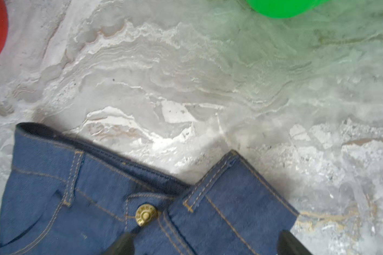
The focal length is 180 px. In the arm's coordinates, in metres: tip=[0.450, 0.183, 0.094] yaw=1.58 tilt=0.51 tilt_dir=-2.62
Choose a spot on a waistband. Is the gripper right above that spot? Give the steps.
Waistband: pixel (224, 192)
Where the gripper would land: (217, 205)
Error right in the image: about 0.005 m
Error up in the image: about 0.010 m
Image right, in the arm's axes = (cos(yaw), sin(yaw)) = (cos(1.58), sin(1.58)) = (-0.009, 1.000)
Image up, in the arm's axes = (-sin(yaw), cos(yaw)) = (-1.000, -0.009)
Move = error right * image right + error up * image up = 0.005 * (-0.009, 1.000) + 0.010 * (-1.000, -0.009) = (-0.010, 0.005) m
Goal = tip + move = (0.450, 0.183) + (-0.010, 0.005) = (0.440, 0.188) m
Length of the move = sqrt((-0.010)^2 + 0.005^2) = 0.011 m
Lined up (within 0.02 m)? 0.011 < 0.02, so yes
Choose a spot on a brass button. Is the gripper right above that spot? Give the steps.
Brass button: pixel (146, 214)
Where the gripper would land: (217, 205)
Error right in the image: about -0.071 m
Error up in the image: about -0.020 m
Image right, in the arm's axes = (cos(yaw), sin(yaw)) = (cos(1.58), sin(1.58)) = (-0.009, 1.000)
Image up, in the arm's axes = (-sin(yaw), cos(yaw)) = (-1.000, -0.009)
Move = error right * image right + error up * image up = -0.071 * (-0.009, 1.000) + (-0.020) * (-1.000, -0.009) = (0.021, -0.071) m
Goal = tip + move = (0.450, 0.183) + (0.021, -0.071) = (0.471, 0.112) m
Length of the move = sqrt(0.021^2 + (-0.071)^2) = 0.074 m
Lined up (within 0.02 m)? 0.074 >= 0.02, so no
